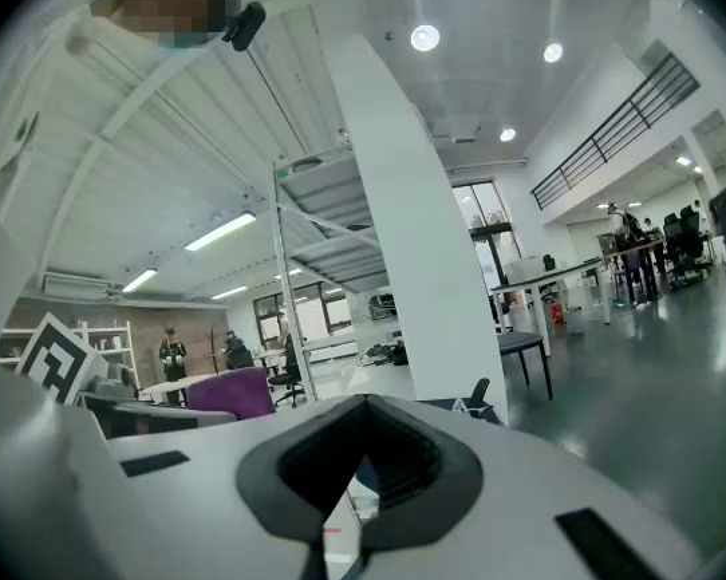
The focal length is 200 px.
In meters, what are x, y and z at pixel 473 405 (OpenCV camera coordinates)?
(0.175, 0.183, 0.268)

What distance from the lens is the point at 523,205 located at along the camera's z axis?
483.9cm

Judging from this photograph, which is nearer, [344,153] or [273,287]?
[344,153]

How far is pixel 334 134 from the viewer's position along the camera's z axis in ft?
5.81

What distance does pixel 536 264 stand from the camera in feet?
5.07

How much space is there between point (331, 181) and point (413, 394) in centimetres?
123.8

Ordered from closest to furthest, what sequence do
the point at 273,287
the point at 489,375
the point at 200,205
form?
1. the point at 489,375
2. the point at 200,205
3. the point at 273,287

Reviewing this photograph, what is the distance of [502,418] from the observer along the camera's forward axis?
1.445ft

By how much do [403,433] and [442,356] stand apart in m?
0.47

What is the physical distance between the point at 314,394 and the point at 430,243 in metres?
0.74

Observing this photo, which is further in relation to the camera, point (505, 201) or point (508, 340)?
point (505, 201)

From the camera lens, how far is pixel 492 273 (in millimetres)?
5098

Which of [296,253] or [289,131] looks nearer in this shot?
[296,253]

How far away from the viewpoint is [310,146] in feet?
6.08

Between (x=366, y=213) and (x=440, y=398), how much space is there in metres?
1.38

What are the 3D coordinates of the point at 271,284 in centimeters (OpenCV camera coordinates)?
(-198.1, -12.2, 417.6)

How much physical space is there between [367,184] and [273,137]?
178.2 centimetres

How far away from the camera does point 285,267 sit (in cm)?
85.8

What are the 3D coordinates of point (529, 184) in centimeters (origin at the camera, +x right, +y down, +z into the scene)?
(511.8, -333.5, 476.7)

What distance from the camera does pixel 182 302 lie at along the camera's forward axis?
3.60 m

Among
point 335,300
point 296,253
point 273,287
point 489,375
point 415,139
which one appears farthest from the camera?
point 335,300

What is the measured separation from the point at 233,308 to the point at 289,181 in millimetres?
4132

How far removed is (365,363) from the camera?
1.85m
